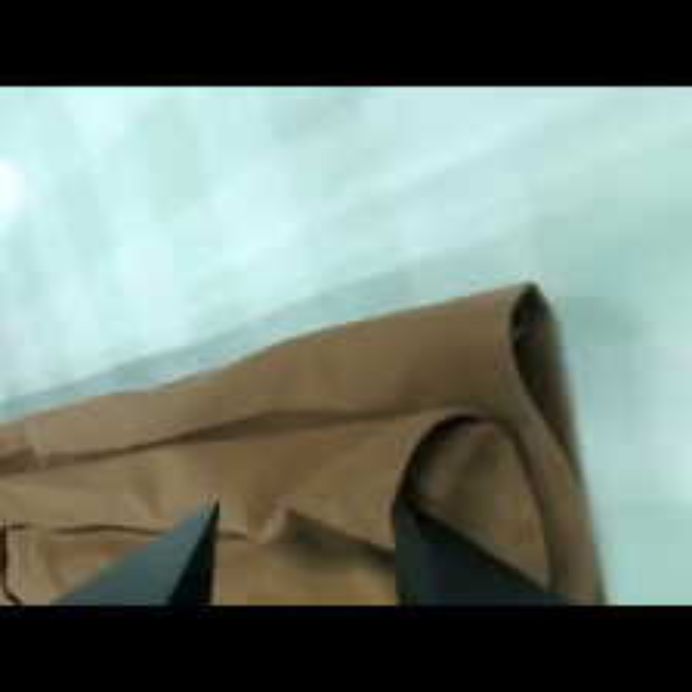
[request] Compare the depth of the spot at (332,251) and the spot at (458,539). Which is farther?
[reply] spot at (332,251)
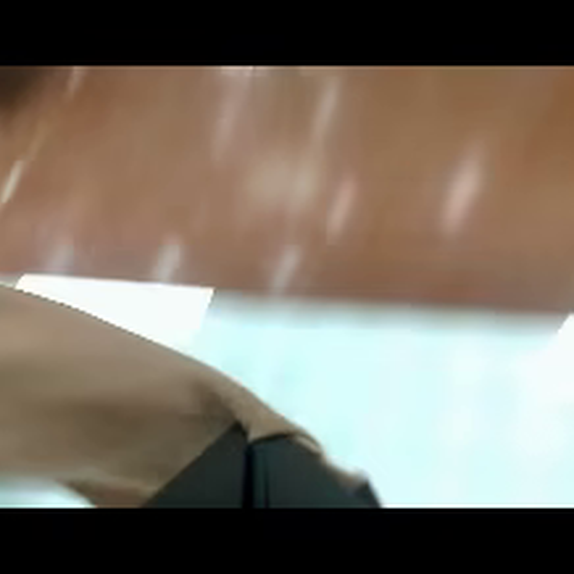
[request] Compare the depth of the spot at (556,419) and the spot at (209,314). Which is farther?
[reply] spot at (209,314)
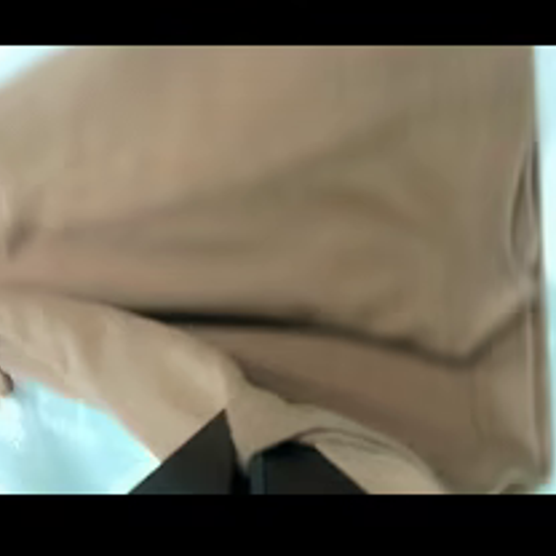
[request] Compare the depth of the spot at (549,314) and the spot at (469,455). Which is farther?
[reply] spot at (469,455)
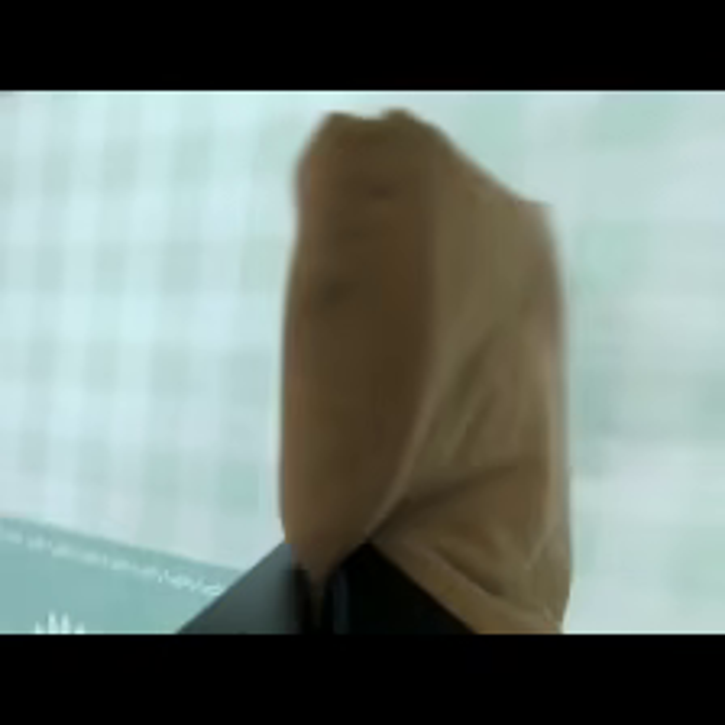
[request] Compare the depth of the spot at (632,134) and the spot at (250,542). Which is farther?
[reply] spot at (250,542)
